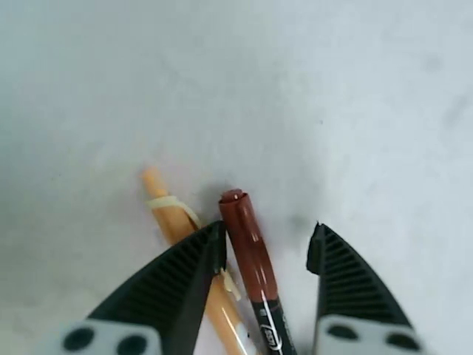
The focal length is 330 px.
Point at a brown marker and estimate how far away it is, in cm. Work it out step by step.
Position in the image: (247, 244)
Edges: (243, 279), (272, 269)
Span in pixels = √((272 − 243)² + (279 − 269)²) = 31 px
Actual span ≈ 1.2 cm
Distance = focal length × actual span ÷ span in pixels = 330 × 1.2 ÷ 31 = 12.8 cm
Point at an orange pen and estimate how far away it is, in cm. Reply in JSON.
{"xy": [166, 207], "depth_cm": 13.5}
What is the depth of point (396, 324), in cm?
7.6
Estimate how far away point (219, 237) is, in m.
0.126
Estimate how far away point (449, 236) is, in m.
0.154
